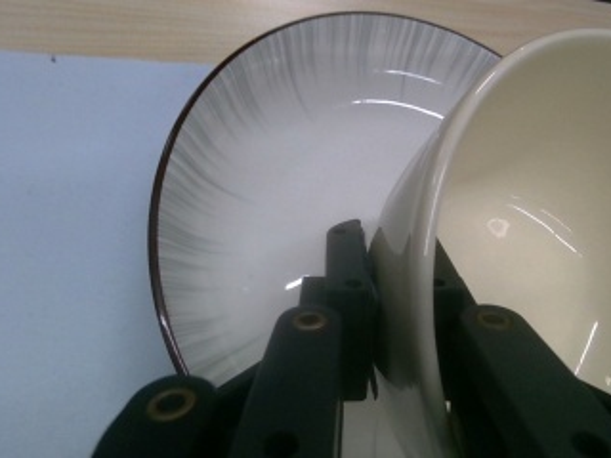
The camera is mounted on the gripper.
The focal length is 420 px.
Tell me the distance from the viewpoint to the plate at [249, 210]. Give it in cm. In this image, the depth of the plate at [249, 210] is roughly 14.1 cm.
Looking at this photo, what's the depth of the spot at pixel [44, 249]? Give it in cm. The camera's distance to the spot at pixel [44, 249] comes out to 13.2 cm.
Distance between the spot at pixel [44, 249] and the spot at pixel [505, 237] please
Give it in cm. The Euclidean distance from the spot at pixel [44, 249] to the spot at pixel [505, 237] measures 14.3 cm.
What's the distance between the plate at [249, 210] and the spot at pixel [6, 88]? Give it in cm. distance from the plate at [249, 210] to the spot at pixel [6, 88] is roughly 9.0 cm
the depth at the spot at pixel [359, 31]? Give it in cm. Looking through the camera, the spot at pixel [359, 31] is about 15.9 cm away.
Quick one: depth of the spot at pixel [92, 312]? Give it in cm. The camera's distance to the spot at pixel [92, 312] comes out to 12.9 cm.
